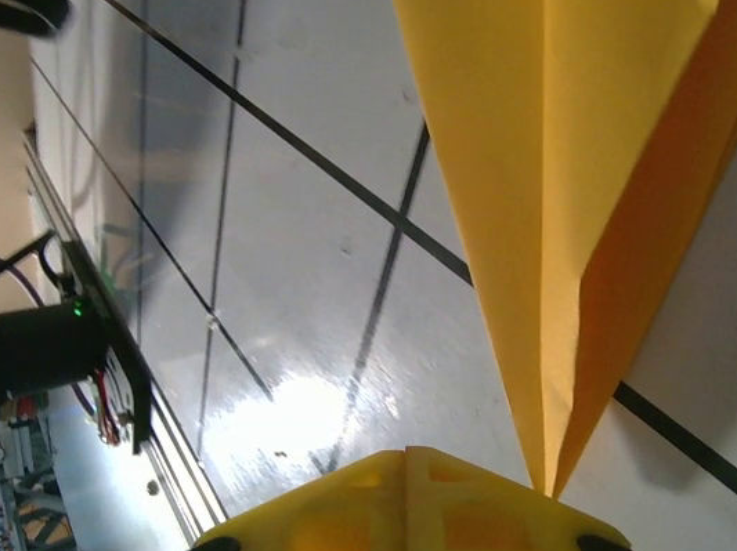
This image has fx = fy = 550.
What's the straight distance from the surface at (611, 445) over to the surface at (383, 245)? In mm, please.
74 millimeters
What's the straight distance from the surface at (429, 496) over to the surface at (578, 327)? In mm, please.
41 millimeters
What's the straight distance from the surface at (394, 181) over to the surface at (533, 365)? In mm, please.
58 millimeters
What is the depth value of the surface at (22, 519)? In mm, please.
3440 millimeters
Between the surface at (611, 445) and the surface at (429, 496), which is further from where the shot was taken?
the surface at (611, 445)
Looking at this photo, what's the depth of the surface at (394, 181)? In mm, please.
138 millimeters
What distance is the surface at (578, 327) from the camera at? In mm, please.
94 millimeters
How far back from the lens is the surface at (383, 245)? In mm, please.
146 millimeters
